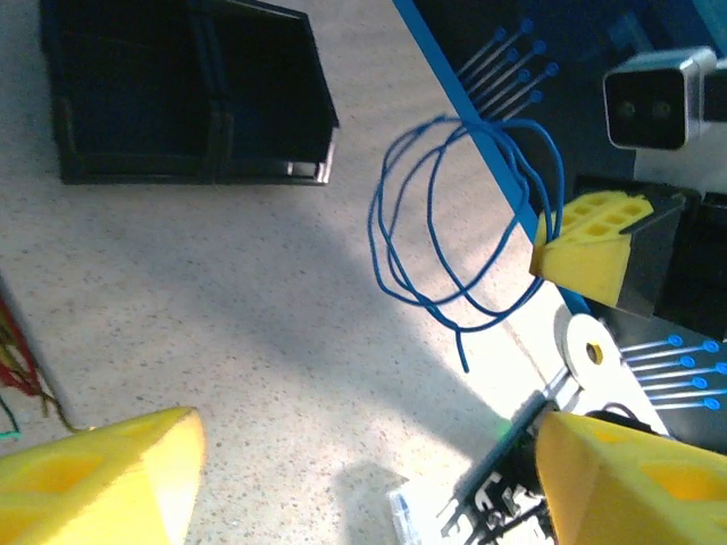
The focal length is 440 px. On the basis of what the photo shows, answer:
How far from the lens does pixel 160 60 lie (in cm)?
44.7

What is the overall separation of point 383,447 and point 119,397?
0.250m

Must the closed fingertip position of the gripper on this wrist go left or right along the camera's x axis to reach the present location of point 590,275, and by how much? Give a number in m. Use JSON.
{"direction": "right", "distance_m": 0.103}

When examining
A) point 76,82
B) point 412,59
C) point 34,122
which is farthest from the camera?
point 412,59

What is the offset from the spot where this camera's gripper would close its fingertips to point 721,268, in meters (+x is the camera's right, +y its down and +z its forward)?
(0.169, -0.036, 0.115)

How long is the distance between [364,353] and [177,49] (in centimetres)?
36.2

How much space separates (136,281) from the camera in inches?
14.77

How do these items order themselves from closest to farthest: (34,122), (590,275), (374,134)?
(590,275) → (34,122) → (374,134)

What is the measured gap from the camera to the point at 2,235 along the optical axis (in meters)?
0.334

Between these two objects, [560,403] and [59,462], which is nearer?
[59,462]

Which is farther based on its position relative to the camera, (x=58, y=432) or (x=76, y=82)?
(x=76, y=82)

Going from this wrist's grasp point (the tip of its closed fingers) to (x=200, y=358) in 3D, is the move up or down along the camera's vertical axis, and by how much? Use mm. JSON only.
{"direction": "down", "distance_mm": 41}

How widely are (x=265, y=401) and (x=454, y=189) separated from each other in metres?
0.403

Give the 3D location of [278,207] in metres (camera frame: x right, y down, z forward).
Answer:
(-0.090, -0.069, 0.473)

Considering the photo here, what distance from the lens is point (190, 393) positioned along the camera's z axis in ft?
1.213

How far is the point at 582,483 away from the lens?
7.1 cm

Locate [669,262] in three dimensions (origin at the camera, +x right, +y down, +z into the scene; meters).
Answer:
(0.155, -0.005, 0.222)

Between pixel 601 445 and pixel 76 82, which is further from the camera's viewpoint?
pixel 76 82

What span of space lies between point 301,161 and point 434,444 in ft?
1.097

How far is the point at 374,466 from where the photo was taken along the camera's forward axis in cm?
43.8

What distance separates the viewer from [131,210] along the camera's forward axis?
39.0 centimetres

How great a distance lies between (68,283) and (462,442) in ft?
1.394

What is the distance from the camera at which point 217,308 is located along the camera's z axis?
404 millimetres

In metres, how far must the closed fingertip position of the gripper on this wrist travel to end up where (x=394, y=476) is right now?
0.393

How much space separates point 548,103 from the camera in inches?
26.19

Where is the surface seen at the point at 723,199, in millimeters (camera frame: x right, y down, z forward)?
(178, -36, 216)

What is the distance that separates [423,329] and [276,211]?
217 mm
